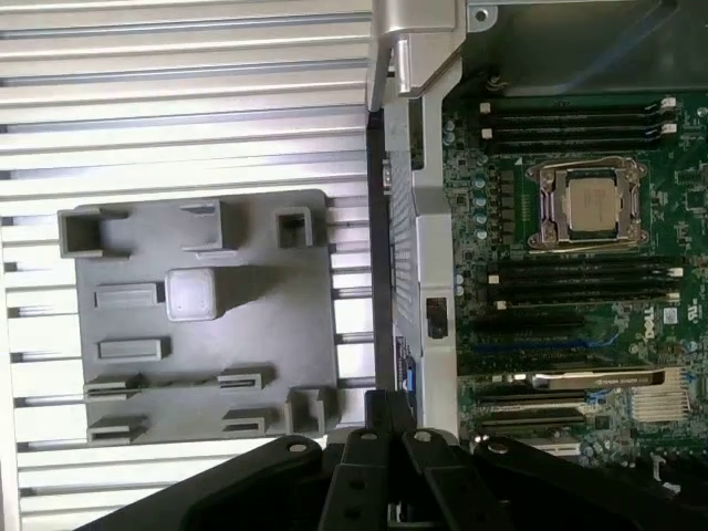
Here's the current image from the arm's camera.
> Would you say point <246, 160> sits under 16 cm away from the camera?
no
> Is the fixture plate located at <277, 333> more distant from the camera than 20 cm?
yes
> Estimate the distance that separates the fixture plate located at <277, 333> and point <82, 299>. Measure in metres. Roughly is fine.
Roughly 0.17 m in a straight line.
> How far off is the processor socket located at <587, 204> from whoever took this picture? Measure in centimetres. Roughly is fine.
That's 35 cm.
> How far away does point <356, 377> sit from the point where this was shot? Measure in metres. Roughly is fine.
Somewhere near 0.38 m.
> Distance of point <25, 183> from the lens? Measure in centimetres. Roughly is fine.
Close to 38 cm.
